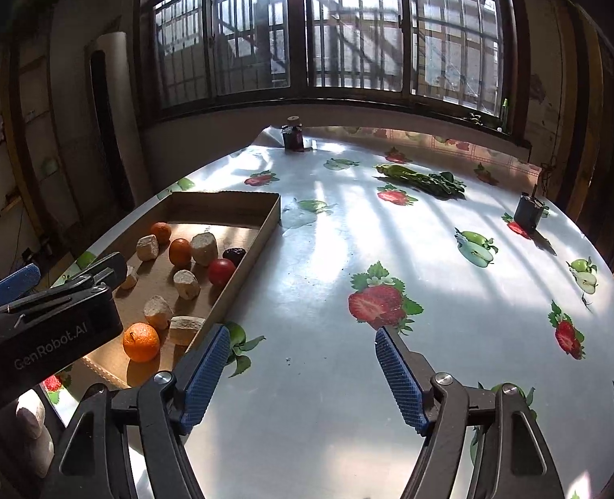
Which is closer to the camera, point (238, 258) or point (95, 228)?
point (238, 258)

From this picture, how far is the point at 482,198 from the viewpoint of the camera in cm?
43.4

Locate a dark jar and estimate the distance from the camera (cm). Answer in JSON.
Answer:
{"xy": [293, 137], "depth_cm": 65.0}

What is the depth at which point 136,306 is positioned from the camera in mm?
218

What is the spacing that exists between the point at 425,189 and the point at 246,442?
48.5 centimetres

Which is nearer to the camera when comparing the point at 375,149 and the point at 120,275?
the point at 120,275

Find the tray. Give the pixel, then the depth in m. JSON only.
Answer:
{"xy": [265, 228], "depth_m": 0.286}

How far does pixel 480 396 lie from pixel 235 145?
163.0cm

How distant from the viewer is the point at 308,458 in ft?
0.394

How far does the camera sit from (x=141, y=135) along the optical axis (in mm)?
1532

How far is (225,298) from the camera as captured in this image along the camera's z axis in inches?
8.19

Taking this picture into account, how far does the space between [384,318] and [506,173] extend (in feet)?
2.131

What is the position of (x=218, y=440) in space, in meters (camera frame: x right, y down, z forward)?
(-0.061, 0.131, 0.127)

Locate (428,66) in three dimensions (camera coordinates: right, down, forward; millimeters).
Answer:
(651, -989, 949)

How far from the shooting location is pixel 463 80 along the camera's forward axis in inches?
36.16

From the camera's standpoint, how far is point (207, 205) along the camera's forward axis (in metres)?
0.367

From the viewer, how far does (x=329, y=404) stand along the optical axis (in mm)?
152

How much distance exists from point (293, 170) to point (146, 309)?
0.416 m

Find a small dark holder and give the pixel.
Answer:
[527,215]

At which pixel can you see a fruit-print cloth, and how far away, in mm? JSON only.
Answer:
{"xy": [386, 301], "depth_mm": 229}

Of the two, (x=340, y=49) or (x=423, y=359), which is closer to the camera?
(x=423, y=359)
